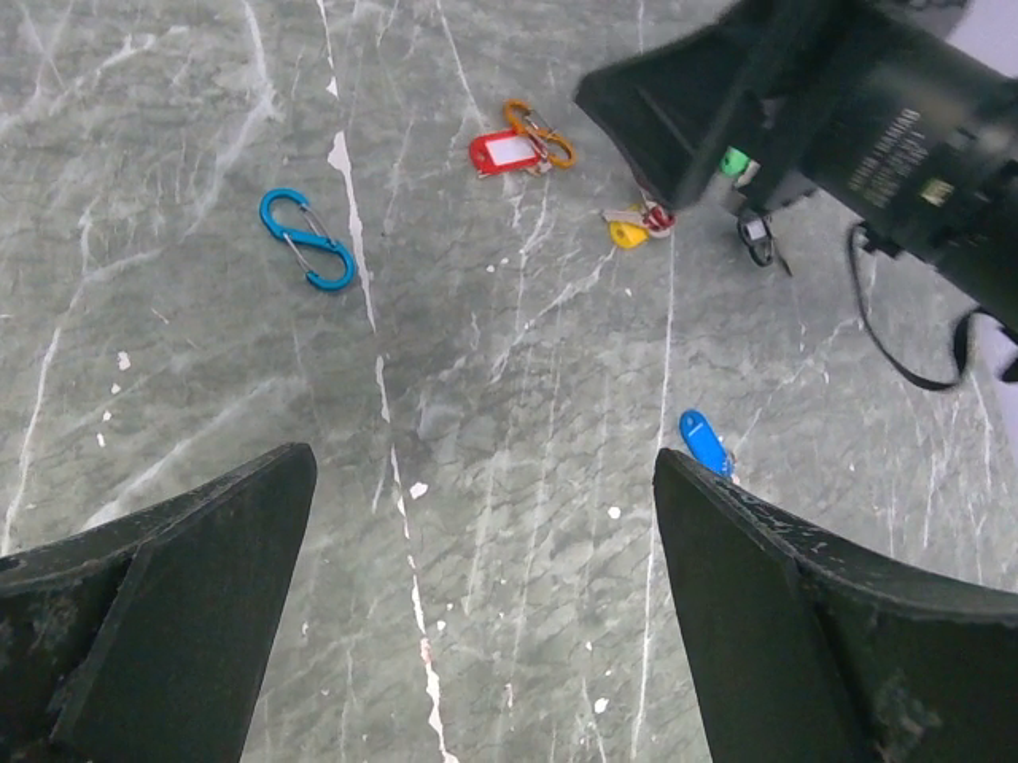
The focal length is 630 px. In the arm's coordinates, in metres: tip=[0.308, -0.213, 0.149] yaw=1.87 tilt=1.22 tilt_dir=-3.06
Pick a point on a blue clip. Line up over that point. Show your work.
Blue clip: pixel (320, 239)
Going straight down, the gripper lands at: (345, 509)
Error right in the image: about -0.024 m
Error up in the image: about 0.117 m
Image right, in the arm's axes = (cos(yaw), sin(yaw)) = (cos(1.87), sin(1.87)) = (-0.295, 0.956)
Image up, in the arm's axes = (-sin(yaw), cos(yaw)) = (-0.956, -0.295)
Move = error right * image right + error up * image up = -0.024 * (-0.295, 0.956) + 0.117 * (-0.956, -0.295) = (-0.105, -0.057) m
Target = tip + move = (0.308, -0.213) + (-0.105, -0.057) = (0.203, -0.270) m
Distance to move = sqrt((-0.105)^2 + (-0.057)^2) = 0.119 m
Lined up to begin with (within 0.02 m)? 0.119 >= 0.02, so no
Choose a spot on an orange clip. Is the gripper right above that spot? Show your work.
Orange clip: pixel (525, 120)
Going straight down, the gripper lands at: (345, 509)
Error right in the image: about 0.084 m
Error up in the image: about 0.227 m
Image right, in the arm's axes = (cos(yaw), sin(yaw)) = (cos(1.87), sin(1.87)) = (-0.295, 0.956)
Image up, in the arm's axes = (-sin(yaw), cos(yaw)) = (-0.956, -0.295)
Move = error right * image right + error up * image up = 0.084 * (-0.295, 0.956) + 0.227 * (-0.956, -0.295) = (-0.242, 0.013) m
Target = tip + move = (0.308, -0.213) + (-0.242, 0.013) = (0.066, -0.200) m
Distance to move = sqrt((-0.242)^2 + 0.013^2) = 0.242 m
Lined up (within 0.02 m)? 0.242 >= 0.02, so no
